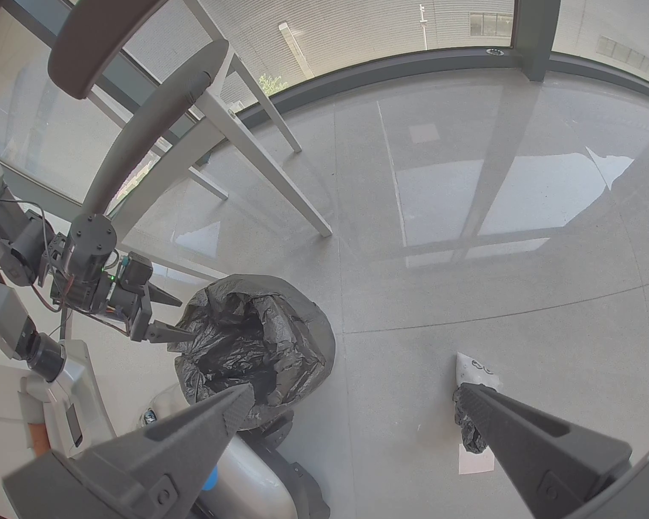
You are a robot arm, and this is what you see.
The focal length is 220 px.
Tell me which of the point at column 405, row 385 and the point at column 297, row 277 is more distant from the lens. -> I think the point at column 297, row 277.
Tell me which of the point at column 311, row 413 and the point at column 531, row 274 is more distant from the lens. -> I think the point at column 311, row 413.
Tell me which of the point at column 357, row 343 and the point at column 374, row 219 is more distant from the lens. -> I think the point at column 374, row 219.
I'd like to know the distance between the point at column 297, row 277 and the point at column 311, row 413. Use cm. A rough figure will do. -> Around 34 cm.
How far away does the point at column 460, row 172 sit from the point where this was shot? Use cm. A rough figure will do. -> Somewhere near 49 cm.
